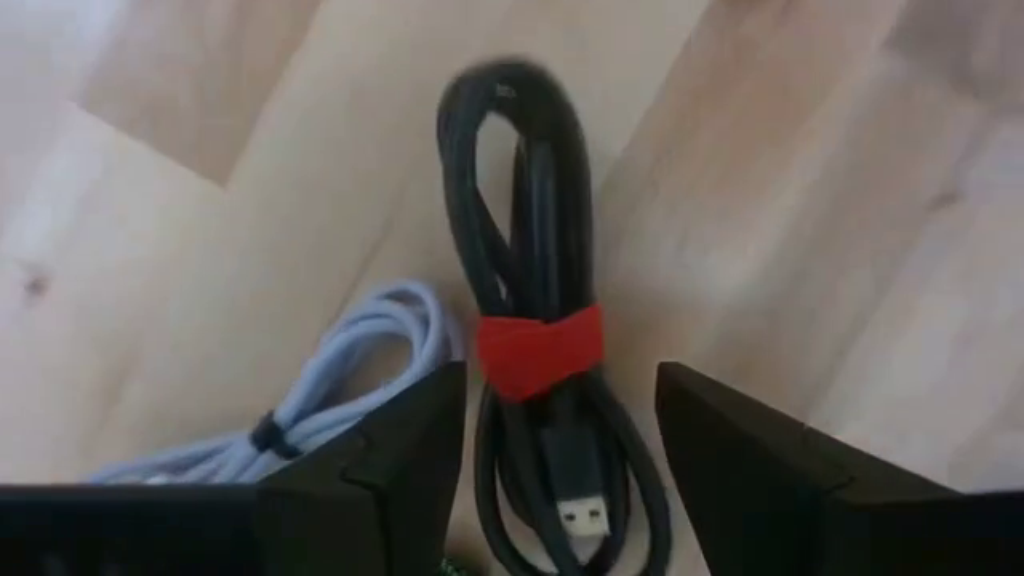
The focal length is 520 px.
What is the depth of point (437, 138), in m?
0.140
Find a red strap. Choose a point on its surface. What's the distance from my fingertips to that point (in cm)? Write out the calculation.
Where the fingertips would meet: pixel (564, 381), depth: about 10.9 cm
Red strap: pixel (541, 352), depth: about 11.7 cm
Forward = object depth - fingertip depth = 11.7 - 10.9 = 0.8 cm
Right of the fingertips: about -0.4 cm
Down from the fingertips: about -0.5 cm
Total distance = sqrt(forward^2 + right^2 + down^2) = sqrt(0.8^2 + (-0.4)^2 + (-0.5)^2) = 1.0 cm
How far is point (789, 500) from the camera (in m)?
0.064
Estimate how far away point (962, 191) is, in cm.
13.7
